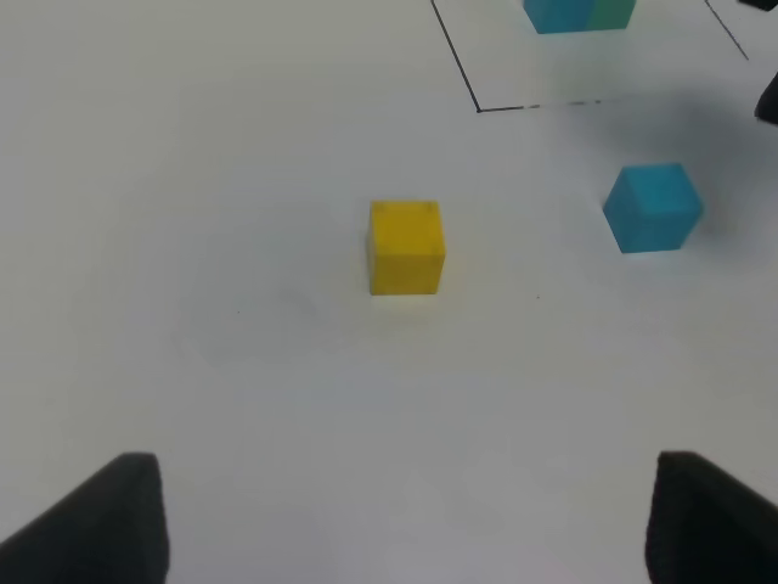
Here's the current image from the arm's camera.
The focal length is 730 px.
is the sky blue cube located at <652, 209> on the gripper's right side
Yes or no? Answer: Yes.
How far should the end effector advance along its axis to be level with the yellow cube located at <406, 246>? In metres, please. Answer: 0.288 metres.
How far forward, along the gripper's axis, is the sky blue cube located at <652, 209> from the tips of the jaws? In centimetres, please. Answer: 32.9 centimetres.
